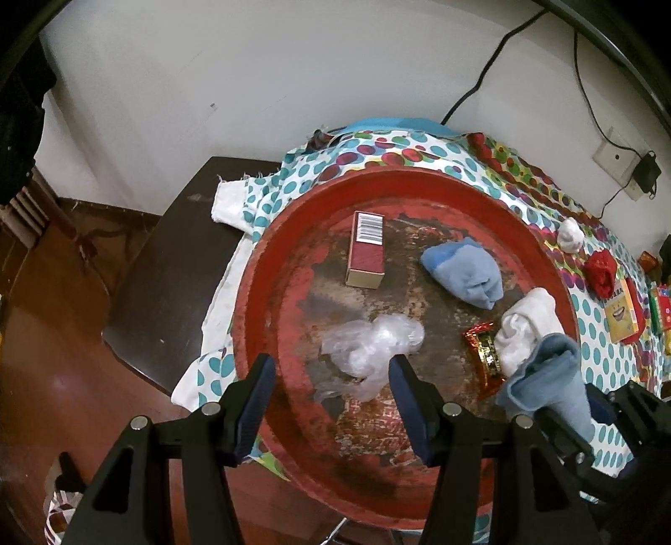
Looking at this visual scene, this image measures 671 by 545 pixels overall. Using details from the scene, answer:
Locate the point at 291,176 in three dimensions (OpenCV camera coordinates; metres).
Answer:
(-0.061, -0.177, 0.371)

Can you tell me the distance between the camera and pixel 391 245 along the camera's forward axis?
0.805 ft

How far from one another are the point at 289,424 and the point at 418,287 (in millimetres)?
160

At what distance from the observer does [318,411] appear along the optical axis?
0.584 feet

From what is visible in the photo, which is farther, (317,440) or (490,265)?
(490,265)

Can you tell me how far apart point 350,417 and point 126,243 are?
4.217 ft

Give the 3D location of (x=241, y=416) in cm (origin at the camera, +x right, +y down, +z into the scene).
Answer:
(-3.0, 4.2, 7.5)

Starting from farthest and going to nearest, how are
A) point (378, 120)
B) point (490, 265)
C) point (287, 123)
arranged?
point (287, 123) > point (378, 120) > point (490, 265)

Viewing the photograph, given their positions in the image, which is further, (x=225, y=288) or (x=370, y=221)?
(x=225, y=288)

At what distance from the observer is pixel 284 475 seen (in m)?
0.158

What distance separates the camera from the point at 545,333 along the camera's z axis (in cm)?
16.6

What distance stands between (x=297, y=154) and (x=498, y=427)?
0.463 meters

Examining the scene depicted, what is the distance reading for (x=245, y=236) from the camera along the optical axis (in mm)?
422

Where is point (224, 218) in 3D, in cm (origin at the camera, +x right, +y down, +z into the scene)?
(-19.5, -13.1, 43.1)

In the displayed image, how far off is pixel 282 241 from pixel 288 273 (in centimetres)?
2.9

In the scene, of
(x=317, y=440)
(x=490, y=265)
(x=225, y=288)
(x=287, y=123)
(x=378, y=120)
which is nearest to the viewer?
(x=317, y=440)

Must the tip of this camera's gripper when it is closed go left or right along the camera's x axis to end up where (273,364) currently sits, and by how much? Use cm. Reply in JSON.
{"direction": "left", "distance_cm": 2.7}

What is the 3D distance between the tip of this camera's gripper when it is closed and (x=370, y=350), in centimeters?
3.9

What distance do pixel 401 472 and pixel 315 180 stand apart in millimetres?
324

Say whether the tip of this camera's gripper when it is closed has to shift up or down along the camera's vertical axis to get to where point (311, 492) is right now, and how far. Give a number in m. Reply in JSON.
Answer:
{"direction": "down", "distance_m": 0.088}

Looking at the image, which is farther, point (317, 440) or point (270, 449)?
point (317, 440)

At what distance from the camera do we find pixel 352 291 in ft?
0.730

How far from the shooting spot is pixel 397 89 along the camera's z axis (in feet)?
0.991

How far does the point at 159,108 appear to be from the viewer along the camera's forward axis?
1.352 feet

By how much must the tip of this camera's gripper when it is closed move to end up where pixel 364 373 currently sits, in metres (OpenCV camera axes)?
(0.021, 0.018, 0.024)

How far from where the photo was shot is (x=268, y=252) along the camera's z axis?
0.199 metres

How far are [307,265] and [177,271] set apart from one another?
292mm
